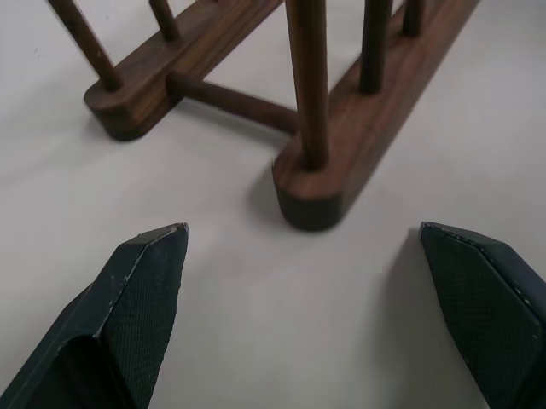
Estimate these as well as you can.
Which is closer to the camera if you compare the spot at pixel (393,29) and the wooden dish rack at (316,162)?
The wooden dish rack at (316,162), by the look of it.
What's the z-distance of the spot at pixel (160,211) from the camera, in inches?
Maybe 4.8 inches.
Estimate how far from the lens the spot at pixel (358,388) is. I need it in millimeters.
Estimated at 84 millimeters.
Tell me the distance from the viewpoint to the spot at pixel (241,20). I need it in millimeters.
175 millimeters from the camera.
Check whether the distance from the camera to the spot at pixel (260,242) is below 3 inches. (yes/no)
no
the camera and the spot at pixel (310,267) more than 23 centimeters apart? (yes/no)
no
